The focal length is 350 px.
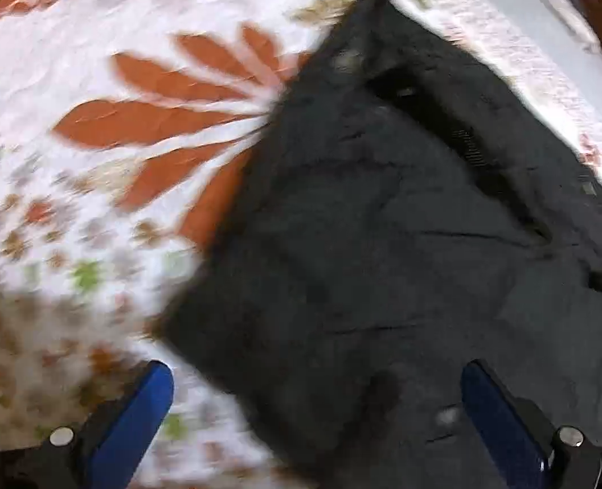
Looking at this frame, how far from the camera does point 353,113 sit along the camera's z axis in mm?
169

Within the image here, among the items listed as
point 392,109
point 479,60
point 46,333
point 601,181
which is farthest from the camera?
point 601,181

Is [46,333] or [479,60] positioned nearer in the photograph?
[46,333]

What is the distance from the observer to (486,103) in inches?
9.72

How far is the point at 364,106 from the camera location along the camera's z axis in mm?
177

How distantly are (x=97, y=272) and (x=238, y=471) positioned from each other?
0.297 feet

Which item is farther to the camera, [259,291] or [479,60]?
[479,60]

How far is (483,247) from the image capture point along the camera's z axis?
16.5cm

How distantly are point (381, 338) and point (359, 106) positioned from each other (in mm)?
120

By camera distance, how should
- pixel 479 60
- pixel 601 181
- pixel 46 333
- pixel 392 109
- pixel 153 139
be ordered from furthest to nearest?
pixel 601 181, pixel 479 60, pixel 392 109, pixel 153 139, pixel 46 333

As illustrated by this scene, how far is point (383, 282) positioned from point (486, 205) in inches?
3.79

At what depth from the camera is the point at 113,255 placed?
117mm

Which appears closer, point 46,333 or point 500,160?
point 46,333

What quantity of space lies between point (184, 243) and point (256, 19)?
0.534ft

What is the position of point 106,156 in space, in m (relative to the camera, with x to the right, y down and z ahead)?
(-0.081, -0.038, 0.127)

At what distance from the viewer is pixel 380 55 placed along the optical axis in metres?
0.20

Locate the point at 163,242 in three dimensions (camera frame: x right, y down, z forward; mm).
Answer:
(-53, -1, 126)

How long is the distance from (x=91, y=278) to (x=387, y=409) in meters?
0.12

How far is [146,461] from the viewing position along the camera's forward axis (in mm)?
100

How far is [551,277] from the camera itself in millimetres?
182

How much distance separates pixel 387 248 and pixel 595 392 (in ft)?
0.72

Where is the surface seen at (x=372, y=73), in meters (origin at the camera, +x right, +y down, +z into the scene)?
(0.042, -0.103, 0.189)

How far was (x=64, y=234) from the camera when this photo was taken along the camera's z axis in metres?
0.11
